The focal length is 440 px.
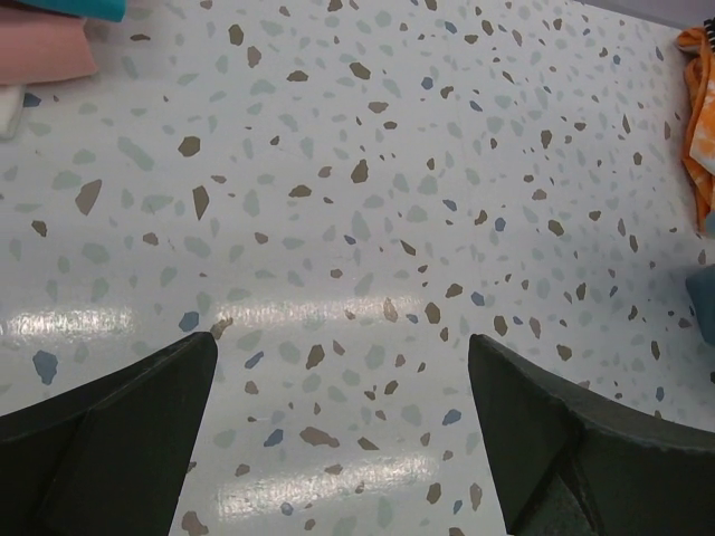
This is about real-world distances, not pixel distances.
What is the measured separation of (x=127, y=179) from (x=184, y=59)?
4.41 inches

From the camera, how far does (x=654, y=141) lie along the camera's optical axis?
21.24 inches

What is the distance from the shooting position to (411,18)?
43.9 cm

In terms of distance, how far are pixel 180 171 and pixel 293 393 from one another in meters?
0.188

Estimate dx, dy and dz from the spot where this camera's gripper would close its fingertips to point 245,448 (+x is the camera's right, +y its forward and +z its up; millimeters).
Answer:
(-76, 156, -100)

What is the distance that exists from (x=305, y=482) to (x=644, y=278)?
0.420m

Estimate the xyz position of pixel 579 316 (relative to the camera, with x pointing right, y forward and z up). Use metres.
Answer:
(0.217, 0.437, -0.045)

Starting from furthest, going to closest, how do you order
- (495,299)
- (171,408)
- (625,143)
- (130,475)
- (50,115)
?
(625,143)
(495,299)
(50,115)
(171,408)
(130,475)

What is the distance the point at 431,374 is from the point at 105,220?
0.903 feet

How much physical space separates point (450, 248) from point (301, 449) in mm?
213

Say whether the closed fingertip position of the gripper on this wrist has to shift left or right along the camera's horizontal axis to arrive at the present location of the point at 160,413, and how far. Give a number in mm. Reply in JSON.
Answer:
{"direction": "left", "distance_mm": 42}

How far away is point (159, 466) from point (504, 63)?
1.649 ft

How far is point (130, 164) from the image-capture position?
1.036ft

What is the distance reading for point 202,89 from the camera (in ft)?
1.139

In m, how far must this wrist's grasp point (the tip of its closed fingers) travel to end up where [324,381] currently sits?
0.196

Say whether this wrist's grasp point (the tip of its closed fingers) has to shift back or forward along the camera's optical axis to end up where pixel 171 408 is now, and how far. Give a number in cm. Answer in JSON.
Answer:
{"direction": "back", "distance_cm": 3.5}

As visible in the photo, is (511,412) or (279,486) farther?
(279,486)

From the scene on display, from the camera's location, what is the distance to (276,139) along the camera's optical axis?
1.182 ft

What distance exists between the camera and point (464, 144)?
43.0cm

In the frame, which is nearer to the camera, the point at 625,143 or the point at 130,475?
the point at 130,475

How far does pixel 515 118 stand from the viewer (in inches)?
18.20

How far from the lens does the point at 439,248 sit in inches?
15.55

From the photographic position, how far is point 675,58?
59.2 centimetres

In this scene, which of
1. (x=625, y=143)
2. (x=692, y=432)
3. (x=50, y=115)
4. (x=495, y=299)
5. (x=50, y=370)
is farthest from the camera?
(x=625, y=143)

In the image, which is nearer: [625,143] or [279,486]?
[279,486]

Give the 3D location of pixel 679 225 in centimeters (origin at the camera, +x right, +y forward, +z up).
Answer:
(38.4, 52.4, 5.7)

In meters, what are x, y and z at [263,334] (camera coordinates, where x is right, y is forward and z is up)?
(-0.076, 0.325, -0.047)
